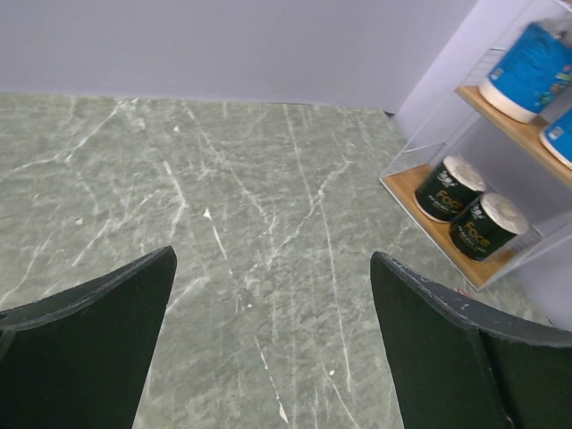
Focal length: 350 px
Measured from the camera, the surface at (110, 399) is 0.098 m away.
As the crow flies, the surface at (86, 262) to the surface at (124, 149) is 0.213 m.
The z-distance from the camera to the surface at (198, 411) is 0.386 m.
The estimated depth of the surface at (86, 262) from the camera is 0.440 m.
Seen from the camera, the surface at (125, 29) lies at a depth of 0.563 m.
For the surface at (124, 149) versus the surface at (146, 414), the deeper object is the surface at (124, 149).
